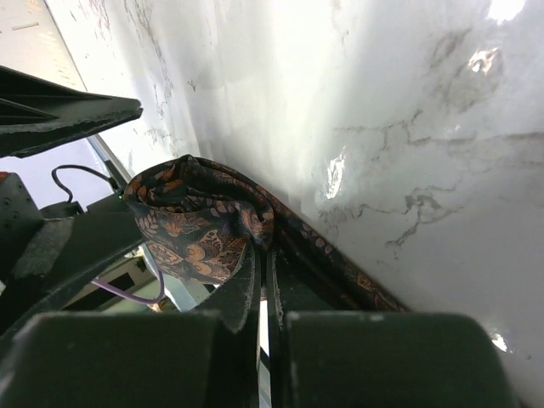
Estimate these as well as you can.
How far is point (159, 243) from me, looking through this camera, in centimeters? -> The depth is 15 cm.
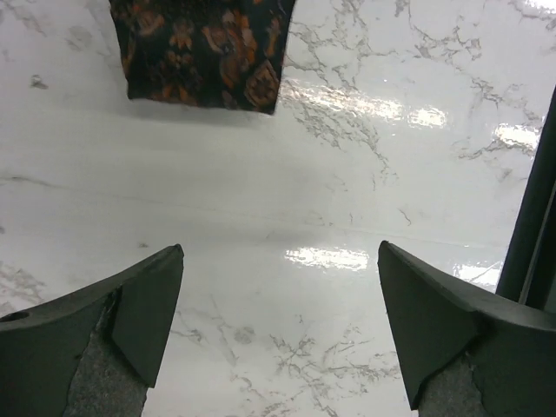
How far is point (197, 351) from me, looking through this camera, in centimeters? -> The depth is 22 cm.
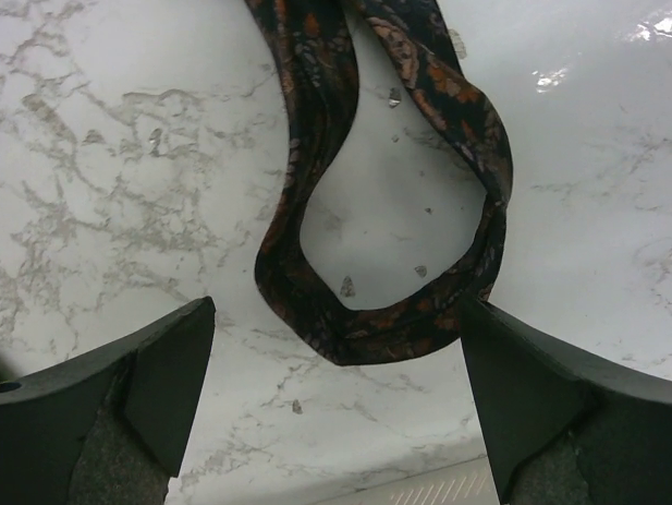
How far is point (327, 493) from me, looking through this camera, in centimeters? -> The depth is 27 cm.
